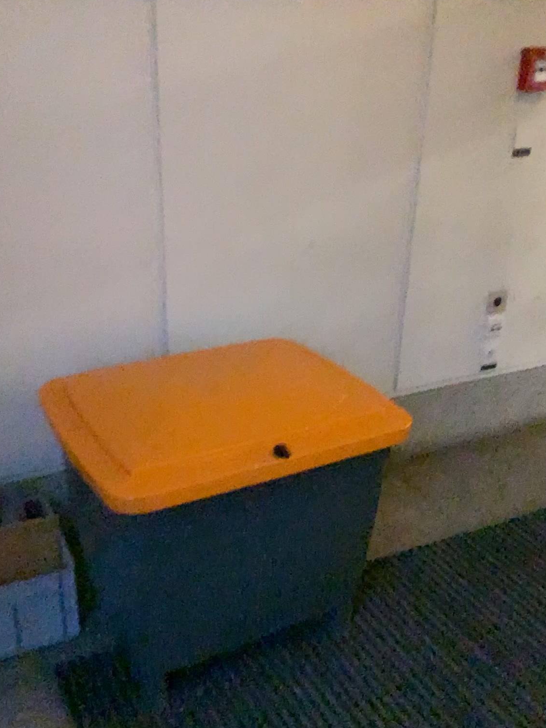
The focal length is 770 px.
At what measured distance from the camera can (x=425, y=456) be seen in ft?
10.1

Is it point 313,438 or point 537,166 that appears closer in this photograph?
point 313,438

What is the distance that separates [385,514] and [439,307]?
0.78 m

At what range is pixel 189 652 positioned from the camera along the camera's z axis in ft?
6.13

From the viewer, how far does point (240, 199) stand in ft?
7.58

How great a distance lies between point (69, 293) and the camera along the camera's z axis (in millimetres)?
2157

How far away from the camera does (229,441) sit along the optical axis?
5.62 ft

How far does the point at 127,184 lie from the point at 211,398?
2.24ft

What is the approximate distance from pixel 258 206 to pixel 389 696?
142cm

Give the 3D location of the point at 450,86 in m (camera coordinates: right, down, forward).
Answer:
(0.58, -0.90, 2.52)

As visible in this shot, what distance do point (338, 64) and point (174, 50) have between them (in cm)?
53

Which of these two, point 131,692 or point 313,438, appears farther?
point 131,692

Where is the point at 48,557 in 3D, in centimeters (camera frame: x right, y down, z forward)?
(-61, 53, 209)

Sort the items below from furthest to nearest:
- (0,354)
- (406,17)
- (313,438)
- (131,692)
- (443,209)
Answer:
(443,209) > (406,17) > (0,354) > (131,692) > (313,438)

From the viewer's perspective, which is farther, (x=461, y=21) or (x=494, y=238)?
(x=494, y=238)

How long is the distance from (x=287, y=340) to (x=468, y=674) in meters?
1.12

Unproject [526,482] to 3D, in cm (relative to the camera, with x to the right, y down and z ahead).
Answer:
(95, 44, 291)

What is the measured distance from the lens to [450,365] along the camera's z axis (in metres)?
3.00

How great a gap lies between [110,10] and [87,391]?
96 centimetres

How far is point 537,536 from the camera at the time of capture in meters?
2.60

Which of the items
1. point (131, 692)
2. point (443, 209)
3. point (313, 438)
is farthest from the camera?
point (443, 209)

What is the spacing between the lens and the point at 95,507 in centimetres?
173

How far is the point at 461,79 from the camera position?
253 cm
